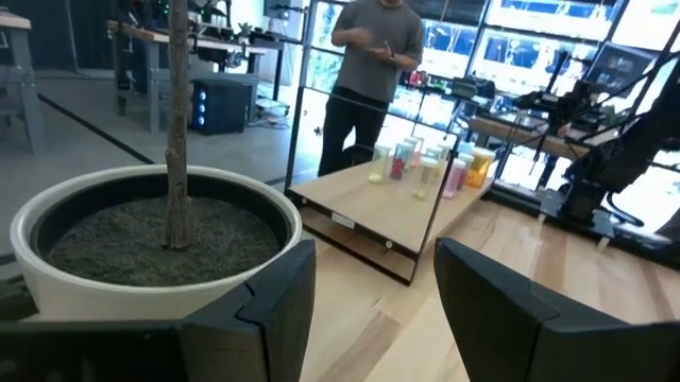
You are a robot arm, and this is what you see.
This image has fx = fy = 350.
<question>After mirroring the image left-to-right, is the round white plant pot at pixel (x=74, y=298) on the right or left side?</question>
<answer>right</answer>
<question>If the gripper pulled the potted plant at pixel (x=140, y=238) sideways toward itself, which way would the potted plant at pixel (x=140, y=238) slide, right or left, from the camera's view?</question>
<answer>right</answer>
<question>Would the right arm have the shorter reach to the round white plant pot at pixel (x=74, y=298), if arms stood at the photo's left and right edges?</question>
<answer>no</answer>
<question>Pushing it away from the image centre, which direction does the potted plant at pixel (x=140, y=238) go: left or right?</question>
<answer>left</answer>
